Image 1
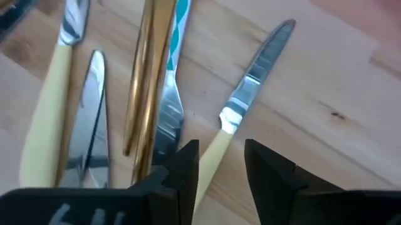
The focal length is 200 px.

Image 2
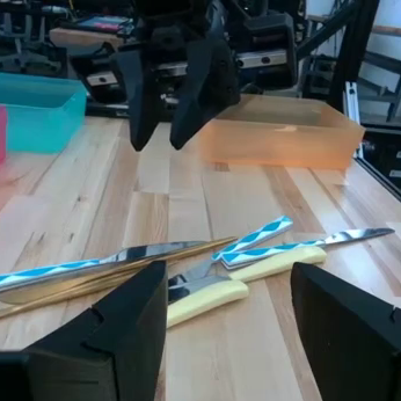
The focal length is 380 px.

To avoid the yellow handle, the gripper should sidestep left.
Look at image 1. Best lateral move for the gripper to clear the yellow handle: right.
